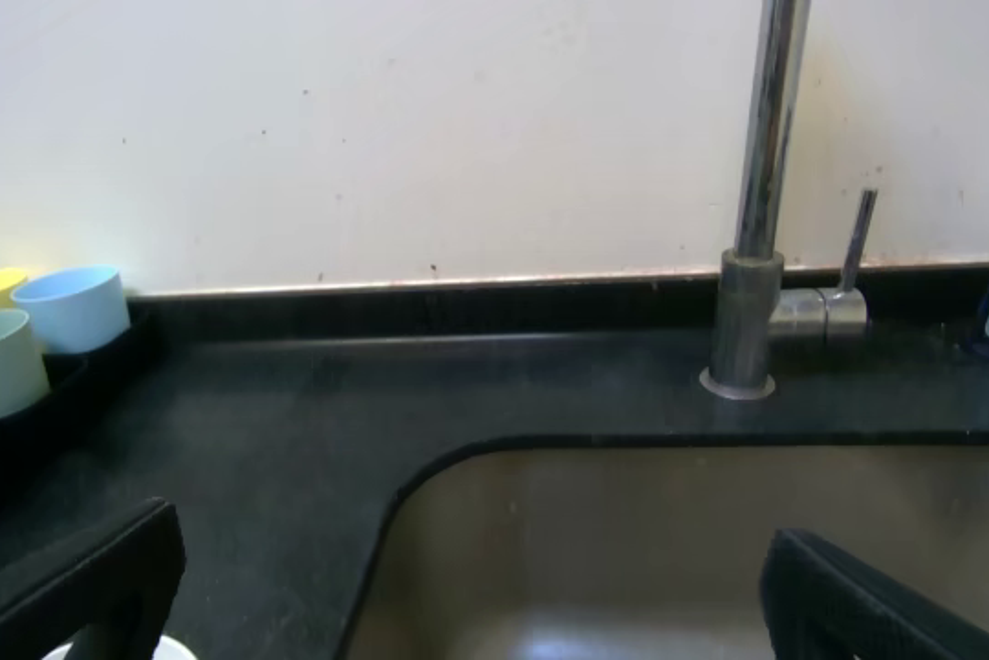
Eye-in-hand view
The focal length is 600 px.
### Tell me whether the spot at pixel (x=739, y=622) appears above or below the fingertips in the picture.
below

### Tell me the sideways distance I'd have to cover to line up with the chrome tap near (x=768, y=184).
right: 6.5 in

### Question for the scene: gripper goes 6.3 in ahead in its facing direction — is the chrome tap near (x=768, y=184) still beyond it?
yep

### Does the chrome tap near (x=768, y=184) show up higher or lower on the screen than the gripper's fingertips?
higher

